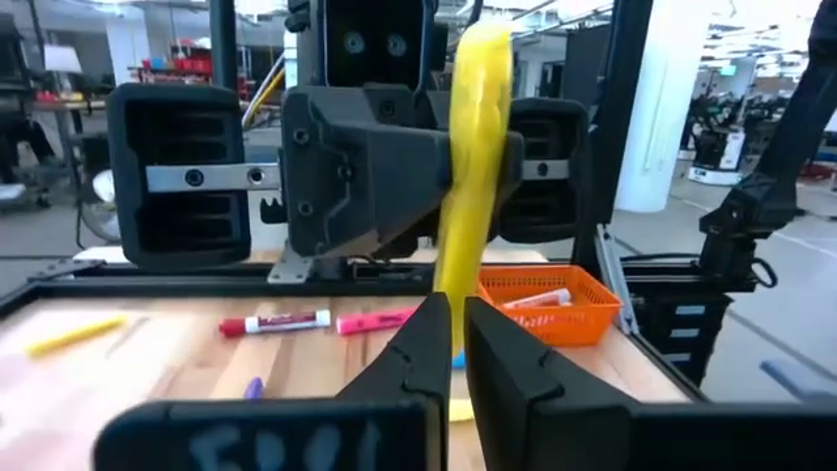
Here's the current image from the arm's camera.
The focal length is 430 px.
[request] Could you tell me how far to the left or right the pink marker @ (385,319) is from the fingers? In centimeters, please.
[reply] 5.4 left
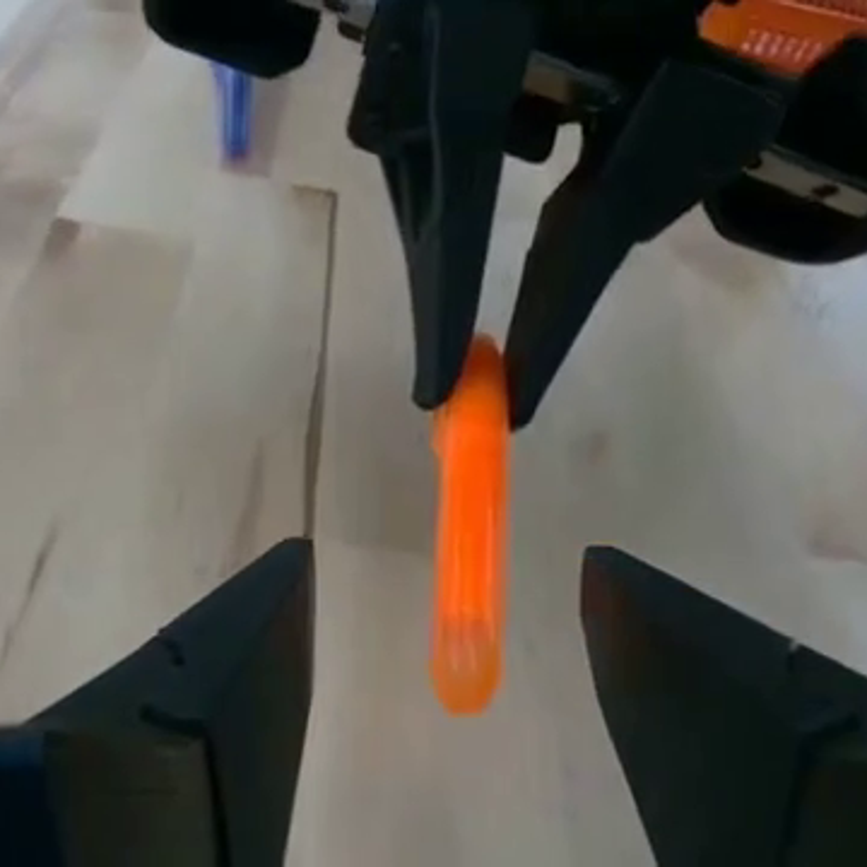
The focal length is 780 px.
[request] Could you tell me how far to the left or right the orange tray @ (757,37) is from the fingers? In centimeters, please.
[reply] 17.9 right
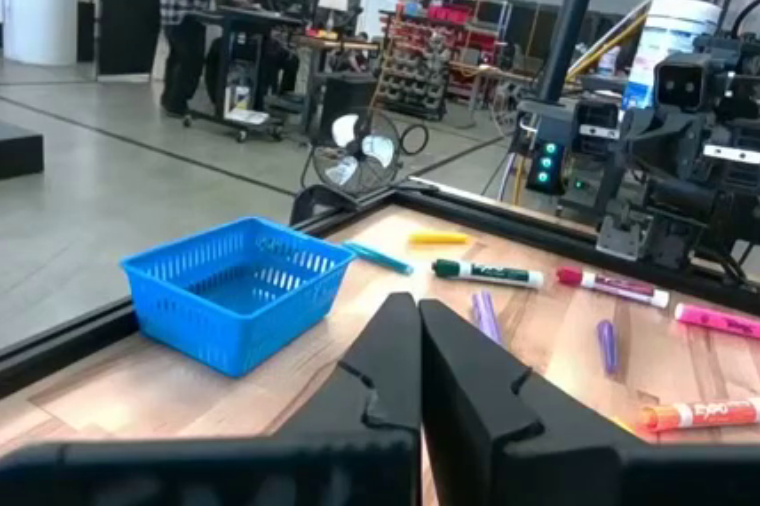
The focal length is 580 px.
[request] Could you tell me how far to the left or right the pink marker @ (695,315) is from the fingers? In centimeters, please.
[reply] 25.4 right
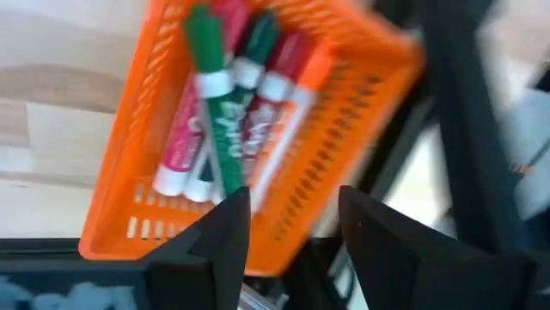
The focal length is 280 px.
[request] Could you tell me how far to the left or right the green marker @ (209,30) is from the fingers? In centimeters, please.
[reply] 3.8 left
